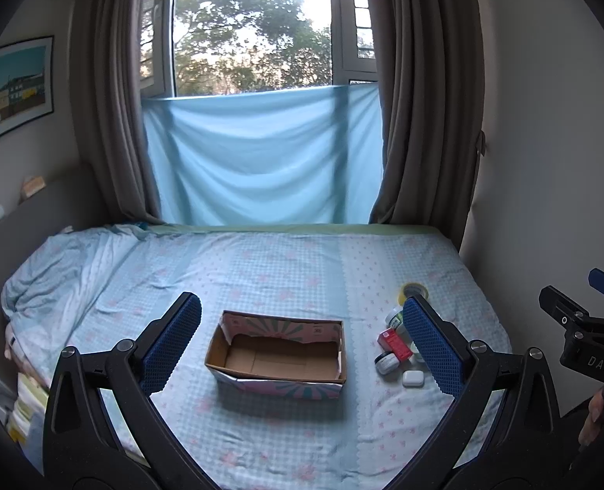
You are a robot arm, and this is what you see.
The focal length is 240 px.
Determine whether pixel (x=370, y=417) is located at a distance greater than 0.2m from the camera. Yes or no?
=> Yes
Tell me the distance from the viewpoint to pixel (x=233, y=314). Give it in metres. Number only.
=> 0.580
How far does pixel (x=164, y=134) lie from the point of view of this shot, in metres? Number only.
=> 1.037
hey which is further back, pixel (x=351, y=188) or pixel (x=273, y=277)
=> pixel (x=351, y=188)
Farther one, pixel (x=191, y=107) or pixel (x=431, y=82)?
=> pixel (x=191, y=107)
